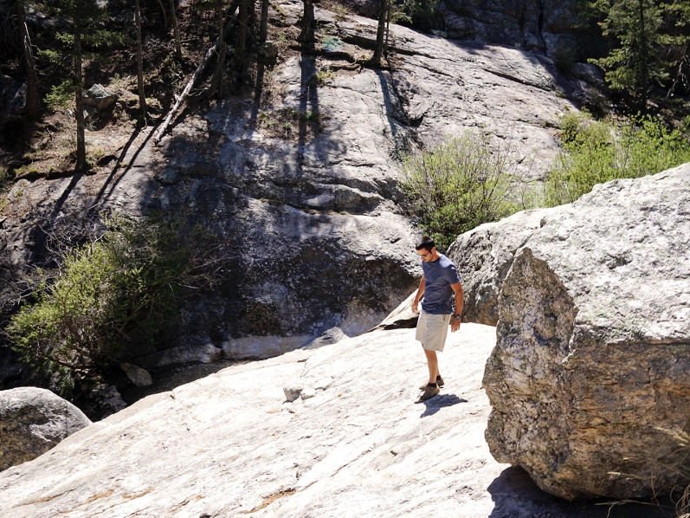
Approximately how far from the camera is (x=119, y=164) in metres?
16.8

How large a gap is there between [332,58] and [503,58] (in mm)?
8702

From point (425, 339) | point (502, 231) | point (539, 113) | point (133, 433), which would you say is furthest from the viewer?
point (539, 113)

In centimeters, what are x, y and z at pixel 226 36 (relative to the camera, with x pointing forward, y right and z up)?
(2118, -464, 867)

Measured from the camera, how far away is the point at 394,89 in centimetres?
2093

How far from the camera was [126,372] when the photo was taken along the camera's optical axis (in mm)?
12665

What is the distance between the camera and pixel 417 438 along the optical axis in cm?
517

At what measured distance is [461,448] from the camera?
4648 mm

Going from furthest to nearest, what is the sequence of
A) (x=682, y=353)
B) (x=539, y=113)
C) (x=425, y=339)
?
(x=539, y=113) > (x=425, y=339) > (x=682, y=353)

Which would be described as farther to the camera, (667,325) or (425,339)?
(425,339)

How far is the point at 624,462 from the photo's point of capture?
336 cm

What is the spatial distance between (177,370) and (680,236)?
1162 centimetres

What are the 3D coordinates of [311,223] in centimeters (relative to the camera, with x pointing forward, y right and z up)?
(1569, -98, 104)

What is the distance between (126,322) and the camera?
12.6 metres

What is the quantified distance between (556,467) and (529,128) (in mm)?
19234

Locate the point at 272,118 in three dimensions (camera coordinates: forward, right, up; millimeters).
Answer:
(18597, -2493, 4816)

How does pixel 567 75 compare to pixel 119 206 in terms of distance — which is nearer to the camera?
pixel 119 206

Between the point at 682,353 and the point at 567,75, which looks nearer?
the point at 682,353

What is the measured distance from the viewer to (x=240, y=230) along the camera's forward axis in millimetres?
15276

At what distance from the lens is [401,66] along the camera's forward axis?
22.2 metres

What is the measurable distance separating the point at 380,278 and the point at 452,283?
8.67 metres

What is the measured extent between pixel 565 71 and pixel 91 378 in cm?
2354

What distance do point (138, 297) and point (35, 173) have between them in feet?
23.7
